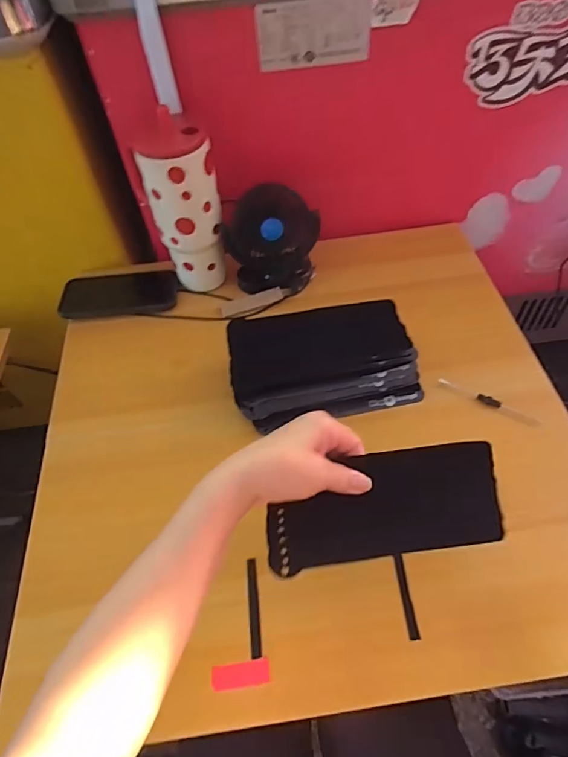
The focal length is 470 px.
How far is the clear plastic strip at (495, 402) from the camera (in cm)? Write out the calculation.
Endpoints: (437, 380), (540, 424)
Actual size ≈ 12.7 cm
Size in pixels = √((540 − 437)² + (424 − 380)²) = 112 px
Depth = focal length × actual size / size in pixels = 470 × 12.7 / 112 = 53.3 cm
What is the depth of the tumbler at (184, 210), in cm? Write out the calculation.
Endpoints: (157, 107), (218, 287)
Actual size ≈ 24.6 cm
Size in pixels = √((218 − 157)² + (287 − 107)²) = 190 px
Depth = focal length × actual size / size in pixels = 470 × 24.6 / 190 = 60.9 cm
